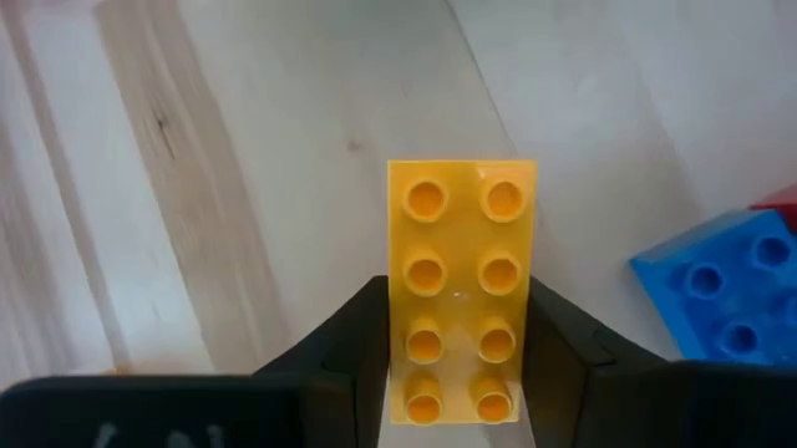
(1) With x increasing toward the image's left edge, which of the blue block @ (717, 275) or the yellow block @ (461, 203) has the larger x?
Solution: The yellow block
(2) Which way in the image should the yellow block @ (461, 203) be dragged so it ends up nearer the blue block @ (717, 275), right or left?
Solution: Right
